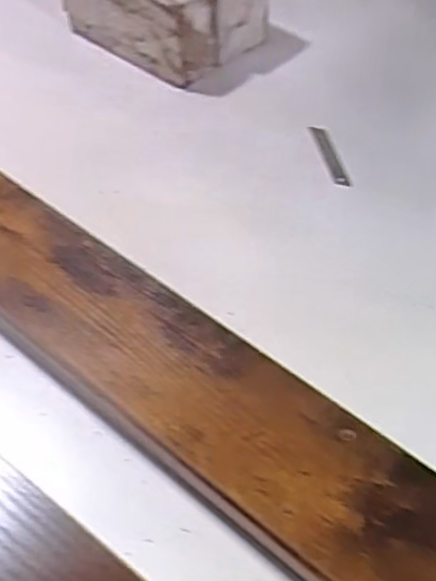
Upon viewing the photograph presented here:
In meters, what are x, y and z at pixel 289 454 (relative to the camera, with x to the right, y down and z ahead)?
(0.047, 0.108, 0.405)

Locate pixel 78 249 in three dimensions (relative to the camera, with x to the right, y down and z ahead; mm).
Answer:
(-114, -33, 525)

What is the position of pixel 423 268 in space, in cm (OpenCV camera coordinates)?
(19.4, -2.1, 58.6)

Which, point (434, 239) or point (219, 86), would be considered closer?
point (434, 239)

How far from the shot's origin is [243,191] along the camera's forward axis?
0.64 metres

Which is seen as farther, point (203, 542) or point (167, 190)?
point (167, 190)

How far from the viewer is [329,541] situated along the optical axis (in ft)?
1.22

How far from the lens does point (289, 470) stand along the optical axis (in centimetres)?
39.8

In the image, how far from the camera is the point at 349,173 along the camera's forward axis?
666 millimetres

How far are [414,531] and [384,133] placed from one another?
1.490 ft

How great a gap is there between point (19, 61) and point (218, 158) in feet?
1.15

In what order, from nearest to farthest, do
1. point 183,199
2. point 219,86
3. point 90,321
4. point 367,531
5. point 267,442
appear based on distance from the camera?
point 367,531, point 267,442, point 90,321, point 183,199, point 219,86

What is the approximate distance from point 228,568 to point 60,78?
2.083 ft

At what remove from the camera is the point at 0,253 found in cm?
52.8

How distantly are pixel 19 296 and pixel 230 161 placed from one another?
10.76 inches

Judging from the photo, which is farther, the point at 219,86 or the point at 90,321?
the point at 219,86

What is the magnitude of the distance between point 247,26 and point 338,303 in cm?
38.3

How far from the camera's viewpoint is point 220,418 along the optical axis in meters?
0.43

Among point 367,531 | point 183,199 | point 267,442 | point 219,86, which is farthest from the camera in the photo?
point 219,86

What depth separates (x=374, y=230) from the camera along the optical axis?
2.020 feet

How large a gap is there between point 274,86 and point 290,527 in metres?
0.54

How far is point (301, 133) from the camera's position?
699 mm

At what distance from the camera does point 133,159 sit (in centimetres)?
70.3
